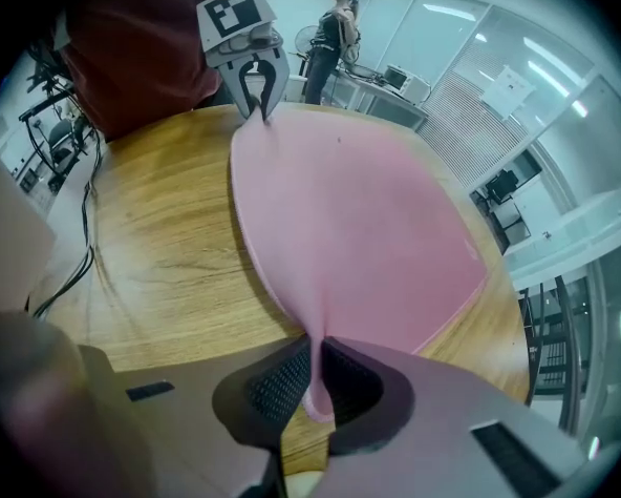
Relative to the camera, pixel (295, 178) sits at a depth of 159 mm.
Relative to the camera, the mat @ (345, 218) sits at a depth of 152 mm.
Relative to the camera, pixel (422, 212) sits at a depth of 192 mm.
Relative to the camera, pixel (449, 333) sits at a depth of 145 mm.
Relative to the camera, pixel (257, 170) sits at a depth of 157 mm.
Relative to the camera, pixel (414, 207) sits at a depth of 188 mm.
